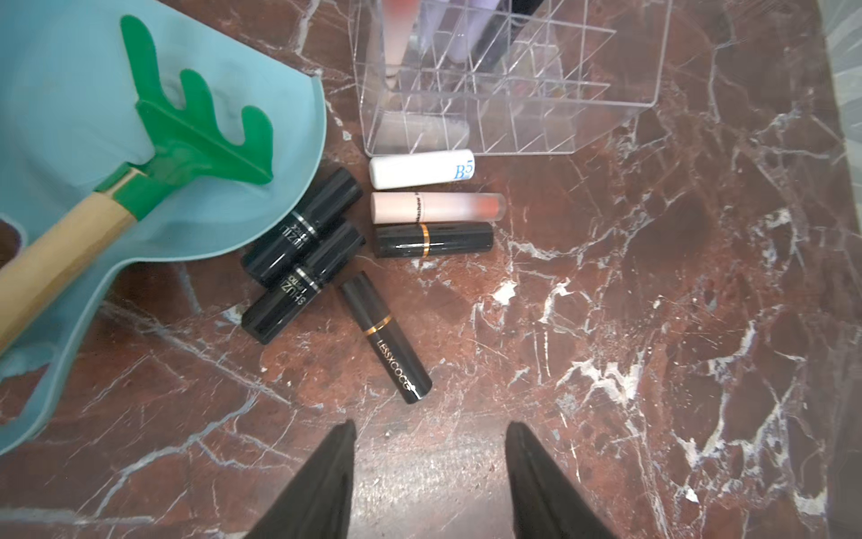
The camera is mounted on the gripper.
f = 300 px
### A crop window is centered on the rake. To re-center it on the pink tube located at (437, 207), which way should it slide, left or right?
right

### Hauling the white tube located at (421, 168) over to the rake, which side of the white tube located at (421, 168) is the leading side, right or left?
left

### After turning the picture upside down, would the pink tube located at (437, 207) end up nearer the top edge than the dark tube located at (387, 337)?
no

